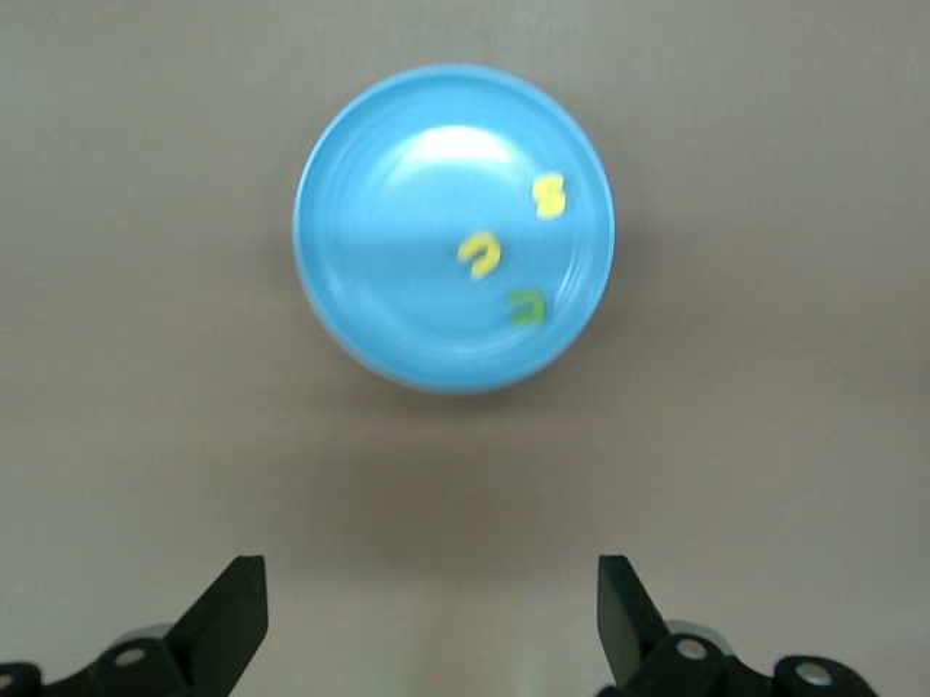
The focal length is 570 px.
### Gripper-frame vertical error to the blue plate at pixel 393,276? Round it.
Up by 10 centimetres

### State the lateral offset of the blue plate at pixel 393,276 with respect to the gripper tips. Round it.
Left by 4 centimetres

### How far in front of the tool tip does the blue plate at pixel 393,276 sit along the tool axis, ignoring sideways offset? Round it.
22 centimetres

